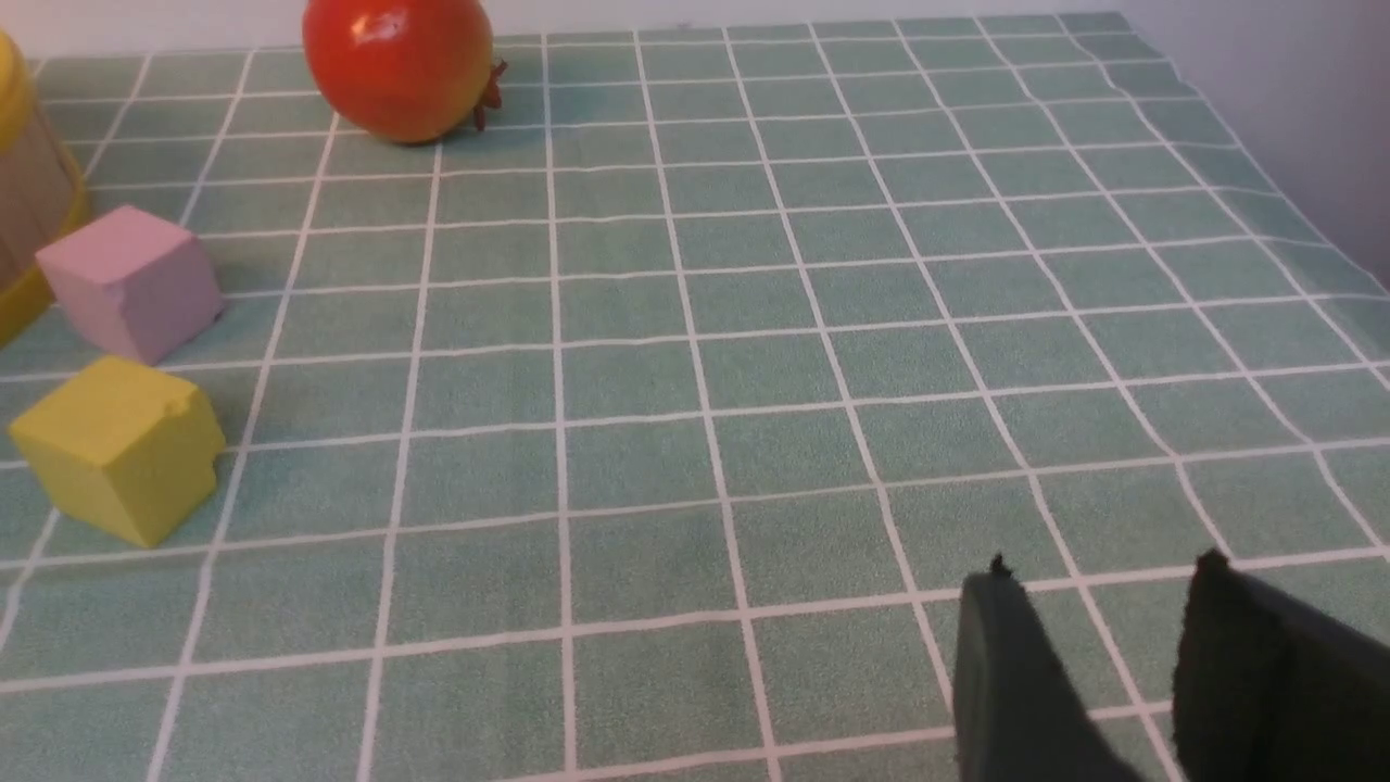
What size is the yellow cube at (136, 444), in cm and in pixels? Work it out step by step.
Real size ≈ 5.3 cm
Opposite edges: (54, 505), (205, 394)
Size in pixels = √((205 - 54)² + (505 - 394)²) = 187 px
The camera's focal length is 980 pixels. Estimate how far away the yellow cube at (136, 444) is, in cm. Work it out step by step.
Distance = focal length · real size / size in pixels = 980 · 5.3 / 187 = 27.8 cm
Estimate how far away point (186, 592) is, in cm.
26.9
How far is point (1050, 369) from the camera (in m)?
0.348
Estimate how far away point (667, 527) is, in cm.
29.1
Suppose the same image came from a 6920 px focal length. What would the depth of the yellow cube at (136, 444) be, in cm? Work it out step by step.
Distance = focal length · real size / size in pixels = 6920 · 5.3 / 187 = 196.1 cm
